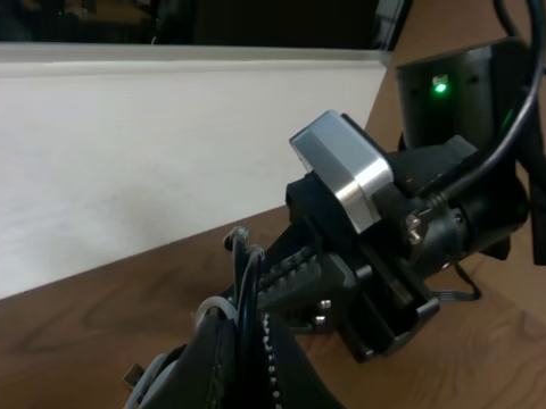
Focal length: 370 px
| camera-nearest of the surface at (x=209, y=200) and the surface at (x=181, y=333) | surface at (x=181, y=333) |
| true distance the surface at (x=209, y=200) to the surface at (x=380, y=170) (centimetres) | 64 |
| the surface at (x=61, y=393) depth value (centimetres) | 47 |
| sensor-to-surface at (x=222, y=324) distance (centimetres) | 9 |
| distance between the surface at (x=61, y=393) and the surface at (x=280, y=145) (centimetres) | 60 |
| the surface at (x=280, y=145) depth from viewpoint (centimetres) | 82 |
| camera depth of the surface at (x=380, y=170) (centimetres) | 15 |
